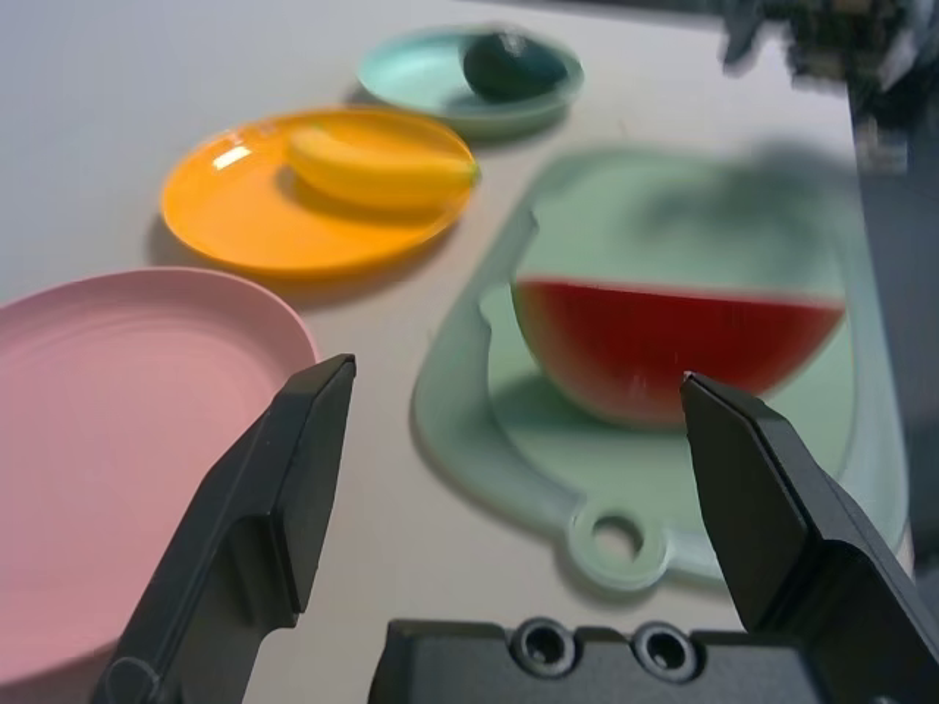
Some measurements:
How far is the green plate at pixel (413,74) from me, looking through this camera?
roughly 0.523 meters
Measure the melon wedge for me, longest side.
roughly 0.107 meters
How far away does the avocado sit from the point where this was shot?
roughly 0.453 meters
